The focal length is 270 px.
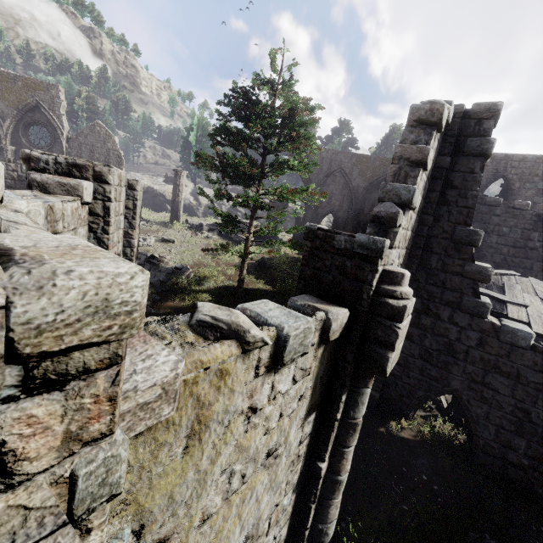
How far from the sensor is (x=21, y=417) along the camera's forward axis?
0.88 meters

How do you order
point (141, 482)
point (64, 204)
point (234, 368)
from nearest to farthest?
point (141, 482), point (234, 368), point (64, 204)

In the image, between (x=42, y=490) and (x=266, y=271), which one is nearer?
(x=42, y=490)

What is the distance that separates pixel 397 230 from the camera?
236 inches

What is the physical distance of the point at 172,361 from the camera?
1.63 meters

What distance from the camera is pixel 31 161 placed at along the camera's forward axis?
484 centimetres

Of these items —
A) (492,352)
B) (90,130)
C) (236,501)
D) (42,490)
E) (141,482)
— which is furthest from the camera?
(90,130)

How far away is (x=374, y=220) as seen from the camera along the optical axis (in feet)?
20.3

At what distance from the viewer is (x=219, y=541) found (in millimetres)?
2979

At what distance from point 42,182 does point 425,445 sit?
38.0ft

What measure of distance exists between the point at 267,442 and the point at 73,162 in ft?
18.9

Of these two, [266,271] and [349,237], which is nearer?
[349,237]

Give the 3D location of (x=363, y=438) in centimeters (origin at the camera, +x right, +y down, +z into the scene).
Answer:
(277, 502, 818)

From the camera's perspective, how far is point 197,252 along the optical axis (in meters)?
19.9

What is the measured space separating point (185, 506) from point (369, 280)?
345cm

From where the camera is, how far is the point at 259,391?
9.13 feet

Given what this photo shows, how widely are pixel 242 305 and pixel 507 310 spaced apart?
29.9 feet

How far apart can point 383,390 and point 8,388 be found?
10450 mm

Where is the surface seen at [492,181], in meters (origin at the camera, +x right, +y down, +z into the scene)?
(15.09, -6.17, 18.53)

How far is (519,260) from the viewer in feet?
45.8

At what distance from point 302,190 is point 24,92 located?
23.4 metres

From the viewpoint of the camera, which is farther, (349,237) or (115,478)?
(349,237)

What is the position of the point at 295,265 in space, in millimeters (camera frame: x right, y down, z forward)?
(1863, -425, 20922)
